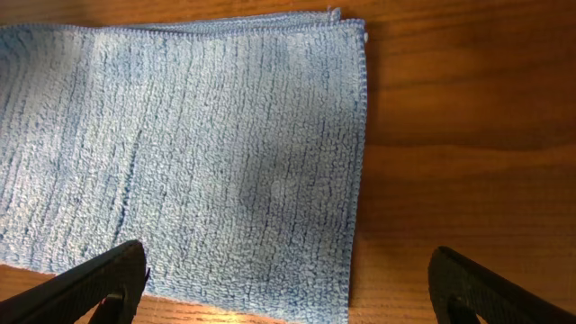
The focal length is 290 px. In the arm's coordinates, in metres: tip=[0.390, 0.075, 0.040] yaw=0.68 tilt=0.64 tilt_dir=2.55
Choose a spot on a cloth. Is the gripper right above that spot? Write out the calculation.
Cloth: pixel (183, 125)
Spot straight below the gripper: (307, 250)
Error right in the image ≈ -0.071 m
Error up in the image ≈ 0.068 m
Image right, in the arm's axes = (cos(yaw), sin(yaw)) = (cos(0.68), sin(0.68)) = (0.778, 0.629)
Image up, in the arm's axes = (-sin(yaw), cos(yaw)) = (-0.629, 0.778)
Move = error right * image right + error up * image up = -0.071 * (0.778, 0.629) + 0.068 * (-0.629, 0.778) = (-0.098, 0.008) m
New position = tip + move = (0.390, 0.075) + (-0.098, 0.008) = (0.292, 0.083) m
Length of the move = sqrt((-0.098)^2 + 0.008^2) = 0.098 m
Lined up (within 0.02 m)? 0.098 >= 0.02, so no
